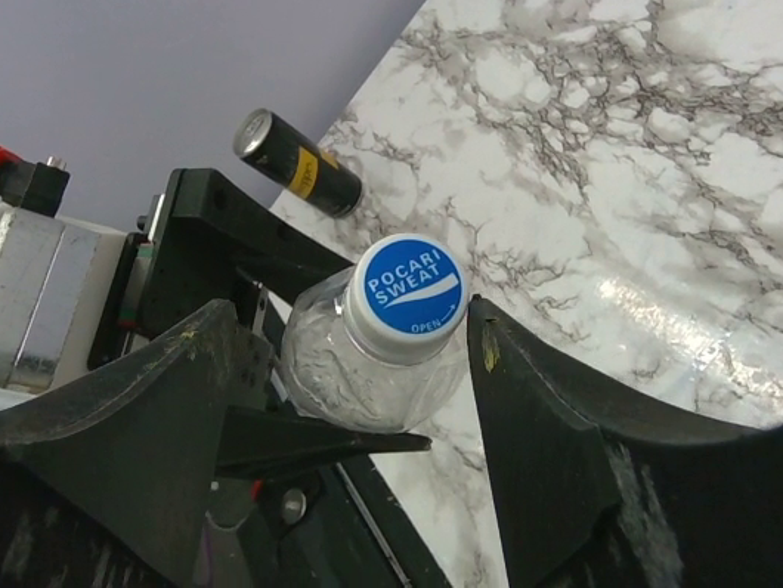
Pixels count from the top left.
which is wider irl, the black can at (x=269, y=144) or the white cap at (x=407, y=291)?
black can
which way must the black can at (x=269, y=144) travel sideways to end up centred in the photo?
right
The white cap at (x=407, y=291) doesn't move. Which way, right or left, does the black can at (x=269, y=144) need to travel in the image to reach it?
right
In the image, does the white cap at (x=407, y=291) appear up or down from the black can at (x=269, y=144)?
down
